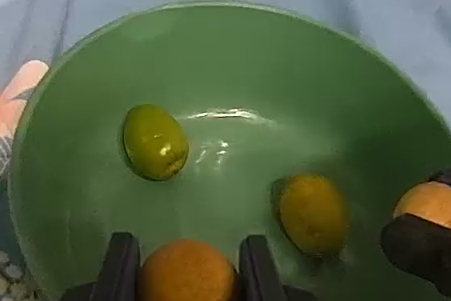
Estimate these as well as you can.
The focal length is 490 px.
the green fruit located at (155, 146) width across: 33 mm
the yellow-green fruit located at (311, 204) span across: 37 mm
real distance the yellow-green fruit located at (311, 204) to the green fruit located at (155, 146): 88 mm
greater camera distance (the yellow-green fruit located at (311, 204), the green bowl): the green bowl
